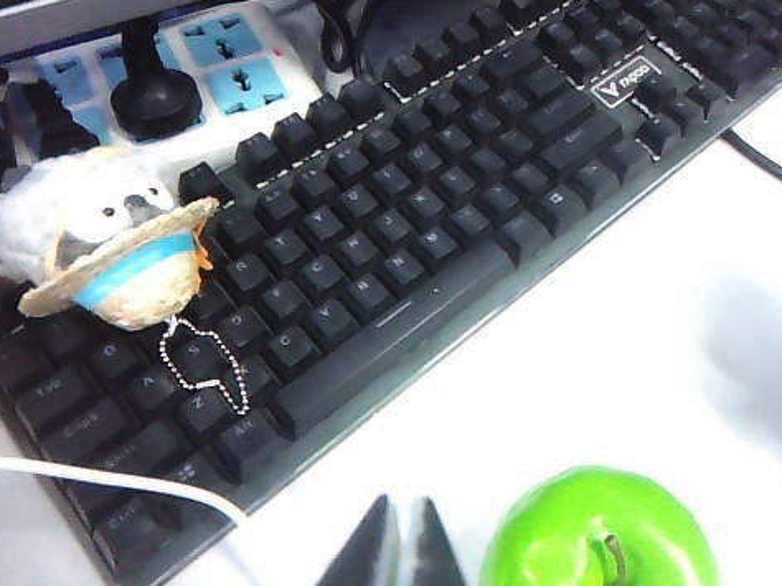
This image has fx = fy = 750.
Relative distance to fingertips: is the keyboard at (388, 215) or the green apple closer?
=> The green apple
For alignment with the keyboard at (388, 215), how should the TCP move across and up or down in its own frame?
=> Left 3.3 cm, then down 8.5 cm
